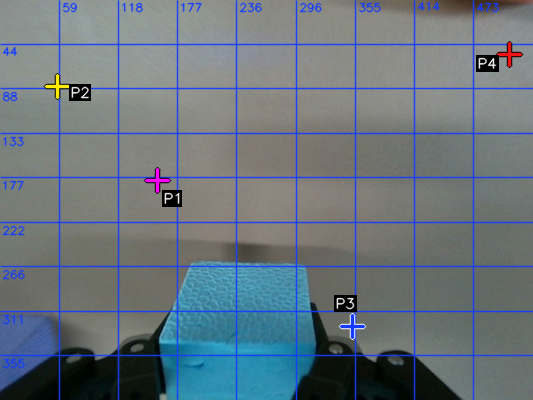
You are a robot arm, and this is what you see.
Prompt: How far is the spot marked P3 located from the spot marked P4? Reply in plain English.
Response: roughly 7.3 inches

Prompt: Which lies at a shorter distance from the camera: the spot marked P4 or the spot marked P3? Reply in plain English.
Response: The spot marked P4, it seems.

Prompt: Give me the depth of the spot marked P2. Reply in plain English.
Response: Looks like 6.8 inches.

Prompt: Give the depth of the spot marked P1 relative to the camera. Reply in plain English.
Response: It's roughly 7.5 inches from the lens.

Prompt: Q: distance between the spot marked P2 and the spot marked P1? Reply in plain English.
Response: I'd say 2.8 inches.

